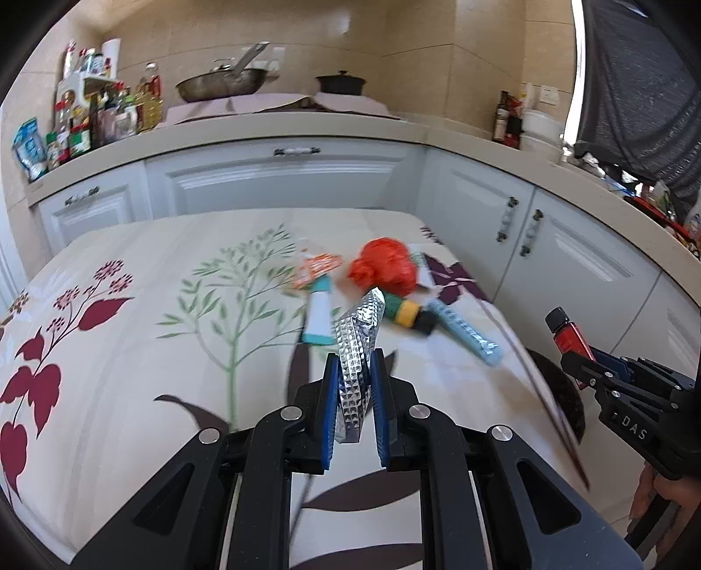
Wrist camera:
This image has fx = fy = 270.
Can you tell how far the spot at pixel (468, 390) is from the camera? about 19.1 centimeters
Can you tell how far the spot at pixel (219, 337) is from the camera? about 20.9 centimeters
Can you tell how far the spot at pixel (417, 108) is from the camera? about 86.7 centimeters
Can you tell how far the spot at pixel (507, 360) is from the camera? about 21.6 centimeters
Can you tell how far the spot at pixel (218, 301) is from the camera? about 24.6 centimeters
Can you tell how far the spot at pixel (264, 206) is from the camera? about 66.3 centimeters
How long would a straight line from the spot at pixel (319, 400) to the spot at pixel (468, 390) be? about 15.3 centimeters
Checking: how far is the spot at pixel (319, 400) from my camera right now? about 8.5 centimeters
